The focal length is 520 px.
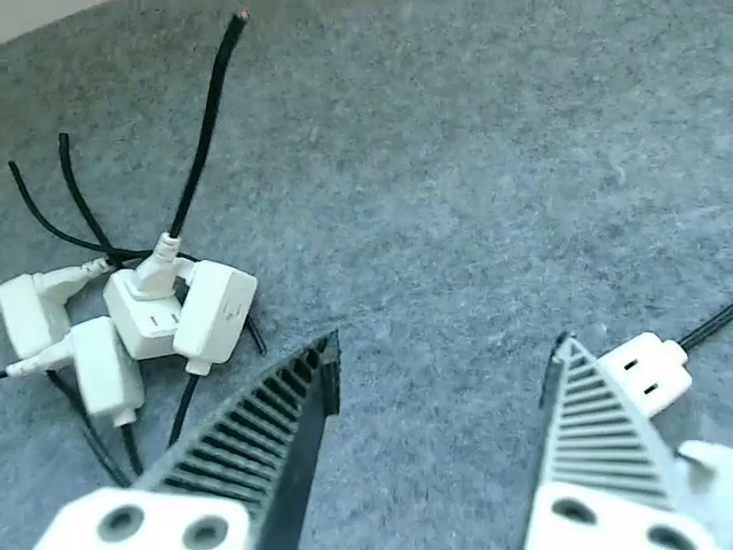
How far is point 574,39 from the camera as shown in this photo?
11.52 inches

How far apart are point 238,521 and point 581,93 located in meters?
0.282

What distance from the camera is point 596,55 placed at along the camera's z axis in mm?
286

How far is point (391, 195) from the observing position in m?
0.287

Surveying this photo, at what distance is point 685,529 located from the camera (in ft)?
0.224

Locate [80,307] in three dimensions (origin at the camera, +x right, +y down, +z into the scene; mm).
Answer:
(-171, 20, 310)

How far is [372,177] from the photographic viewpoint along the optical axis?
294 mm

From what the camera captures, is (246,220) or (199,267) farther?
(246,220)

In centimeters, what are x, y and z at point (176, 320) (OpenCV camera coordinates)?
(-9.9, 2.4, 27.1)

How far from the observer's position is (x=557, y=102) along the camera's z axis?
0.283m

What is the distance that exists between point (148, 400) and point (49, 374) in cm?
5.5

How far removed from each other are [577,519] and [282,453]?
0.158ft

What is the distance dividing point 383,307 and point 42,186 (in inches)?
9.85

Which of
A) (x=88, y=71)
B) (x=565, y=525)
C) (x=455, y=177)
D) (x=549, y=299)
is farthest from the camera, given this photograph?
(x=88, y=71)

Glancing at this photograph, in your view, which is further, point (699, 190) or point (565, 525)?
point (699, 190)

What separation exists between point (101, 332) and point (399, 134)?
0.192m

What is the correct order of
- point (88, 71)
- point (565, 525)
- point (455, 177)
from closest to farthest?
point (565, 525), point (455, 177), point (88, 71)

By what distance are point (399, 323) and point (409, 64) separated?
6.26 inches

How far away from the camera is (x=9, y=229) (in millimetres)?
342

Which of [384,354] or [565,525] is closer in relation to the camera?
[565,525]

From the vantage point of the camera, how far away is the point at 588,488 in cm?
8.1

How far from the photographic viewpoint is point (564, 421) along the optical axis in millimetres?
95

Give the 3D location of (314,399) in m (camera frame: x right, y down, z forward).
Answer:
(-0.011, 0.027, 0.112)
